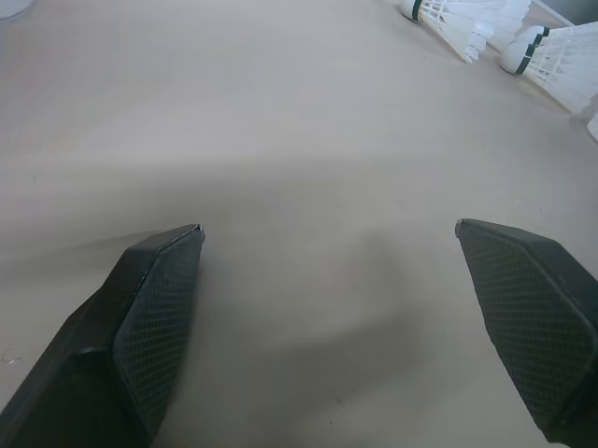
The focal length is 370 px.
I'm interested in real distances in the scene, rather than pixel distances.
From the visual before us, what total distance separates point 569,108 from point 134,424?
1.199 ft

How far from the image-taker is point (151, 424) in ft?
0.219

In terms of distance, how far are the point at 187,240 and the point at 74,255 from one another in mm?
32

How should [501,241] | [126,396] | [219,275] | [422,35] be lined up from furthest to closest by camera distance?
[422,35], [219,275], [501,241], [126,396]

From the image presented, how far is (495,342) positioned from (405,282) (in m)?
0.042

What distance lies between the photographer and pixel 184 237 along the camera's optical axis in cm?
8.9

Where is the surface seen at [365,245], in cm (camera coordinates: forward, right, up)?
(12.8, 2.1, -0.9)

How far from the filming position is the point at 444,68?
266 mm

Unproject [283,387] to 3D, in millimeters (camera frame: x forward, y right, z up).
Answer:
(91, -5, -42)

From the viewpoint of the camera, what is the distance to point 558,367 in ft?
0.204

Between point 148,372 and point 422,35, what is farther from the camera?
point 422,35

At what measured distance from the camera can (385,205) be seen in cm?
14.4

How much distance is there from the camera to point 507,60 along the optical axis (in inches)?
12.11

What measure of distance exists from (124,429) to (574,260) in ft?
0.281

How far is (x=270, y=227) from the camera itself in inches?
4.73

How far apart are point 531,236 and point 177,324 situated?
0.254 feet

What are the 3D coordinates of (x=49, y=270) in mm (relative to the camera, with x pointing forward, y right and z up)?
(89, -63, -13)

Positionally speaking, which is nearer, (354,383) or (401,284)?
(354,383)

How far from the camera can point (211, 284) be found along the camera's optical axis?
10.1cm

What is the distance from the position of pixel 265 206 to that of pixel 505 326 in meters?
0.078

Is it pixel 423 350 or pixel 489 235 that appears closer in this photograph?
pixel 489 235

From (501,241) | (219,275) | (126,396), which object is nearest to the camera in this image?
(126,396)

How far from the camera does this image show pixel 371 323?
0.109 metres
